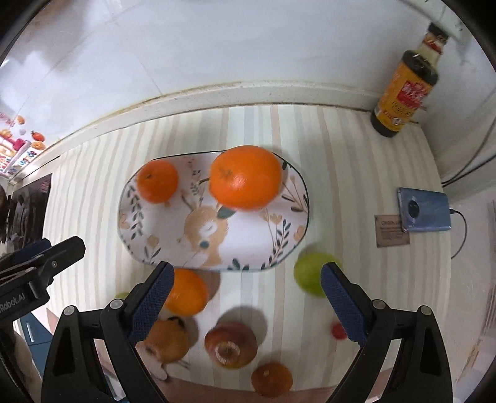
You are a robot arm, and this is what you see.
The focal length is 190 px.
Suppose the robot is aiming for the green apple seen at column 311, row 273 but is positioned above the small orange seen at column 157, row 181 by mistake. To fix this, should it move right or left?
right
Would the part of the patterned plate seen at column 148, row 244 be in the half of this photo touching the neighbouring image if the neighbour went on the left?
yes
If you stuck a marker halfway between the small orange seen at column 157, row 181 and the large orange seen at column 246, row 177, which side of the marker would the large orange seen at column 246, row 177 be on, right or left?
right
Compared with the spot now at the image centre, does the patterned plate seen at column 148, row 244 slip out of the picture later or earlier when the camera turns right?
earlier
